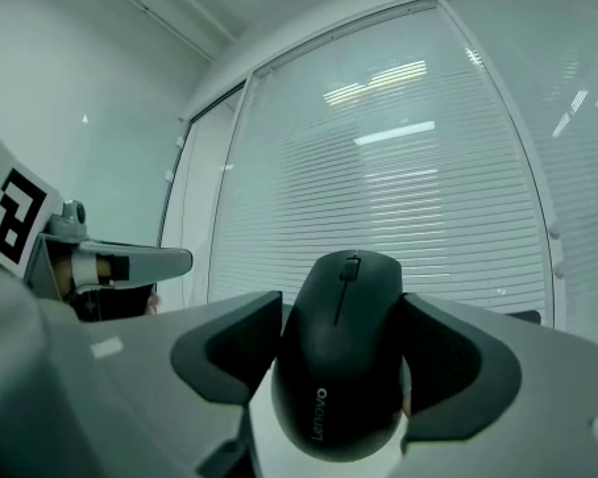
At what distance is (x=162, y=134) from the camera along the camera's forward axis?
1.488m

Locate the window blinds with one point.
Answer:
(395,203)

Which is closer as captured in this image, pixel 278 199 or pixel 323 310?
pixel 323 310

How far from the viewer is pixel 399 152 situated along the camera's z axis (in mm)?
475

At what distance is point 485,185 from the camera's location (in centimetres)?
33.2

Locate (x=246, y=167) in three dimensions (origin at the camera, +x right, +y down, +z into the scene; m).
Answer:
(-0.253, -0.323, 0.900)

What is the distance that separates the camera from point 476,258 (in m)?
0.344

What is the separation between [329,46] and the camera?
28.21 inches

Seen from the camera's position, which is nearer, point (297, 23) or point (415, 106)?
point (415, 106)

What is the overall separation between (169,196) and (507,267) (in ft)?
6.813

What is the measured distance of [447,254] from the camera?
38.7 cm

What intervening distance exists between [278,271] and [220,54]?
8.053 feet

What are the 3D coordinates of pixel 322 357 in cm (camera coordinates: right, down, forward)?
(0.9, 5.8, 9.3)

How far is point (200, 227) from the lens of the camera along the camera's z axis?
72.64 inches

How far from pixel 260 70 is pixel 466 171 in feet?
4.396

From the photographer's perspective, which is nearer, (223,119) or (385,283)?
(385,283)

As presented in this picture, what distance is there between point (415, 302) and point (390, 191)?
465 mm

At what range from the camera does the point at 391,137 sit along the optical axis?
0.492 metres
